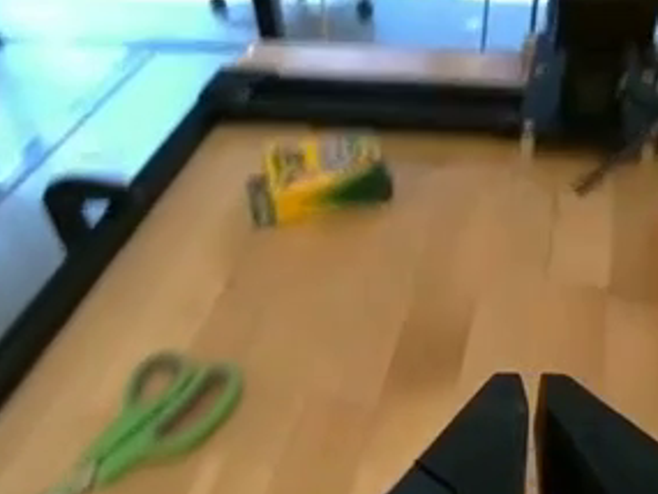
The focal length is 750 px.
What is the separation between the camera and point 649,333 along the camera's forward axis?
47.5cm

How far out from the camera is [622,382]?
44.8 cm

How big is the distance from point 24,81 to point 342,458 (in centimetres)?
285.3

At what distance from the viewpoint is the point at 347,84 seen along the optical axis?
76.8cm

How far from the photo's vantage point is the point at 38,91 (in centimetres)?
289.8

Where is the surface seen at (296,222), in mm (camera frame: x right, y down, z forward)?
(-23, -19, 630)

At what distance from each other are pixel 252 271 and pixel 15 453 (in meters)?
0.199

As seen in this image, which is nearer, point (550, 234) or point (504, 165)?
point (550, 234)

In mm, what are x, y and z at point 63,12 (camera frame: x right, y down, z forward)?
(-1097, -989, 3449)

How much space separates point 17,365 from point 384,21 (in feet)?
8.573

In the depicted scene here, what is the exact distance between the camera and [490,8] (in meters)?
2.900

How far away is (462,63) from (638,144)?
22.5 centimetres

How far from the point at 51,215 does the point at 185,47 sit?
2.493m

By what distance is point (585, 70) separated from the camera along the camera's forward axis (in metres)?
0.624

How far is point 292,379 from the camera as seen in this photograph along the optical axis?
497 mm

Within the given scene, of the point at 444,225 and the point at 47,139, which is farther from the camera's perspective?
the point at 47,139

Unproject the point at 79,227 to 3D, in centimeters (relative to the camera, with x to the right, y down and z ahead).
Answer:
(-20.4, -1.5, 67.2)

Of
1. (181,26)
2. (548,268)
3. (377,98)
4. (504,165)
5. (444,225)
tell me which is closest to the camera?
(548,268)

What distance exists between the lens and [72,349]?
0.552 metres

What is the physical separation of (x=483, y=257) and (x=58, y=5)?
11.109ft

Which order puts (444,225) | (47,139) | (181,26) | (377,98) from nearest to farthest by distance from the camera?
(444,225) < (377,98) < (47,139) < (181,26)

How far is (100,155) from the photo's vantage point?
2492 millimetres

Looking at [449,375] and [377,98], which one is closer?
[449,375]
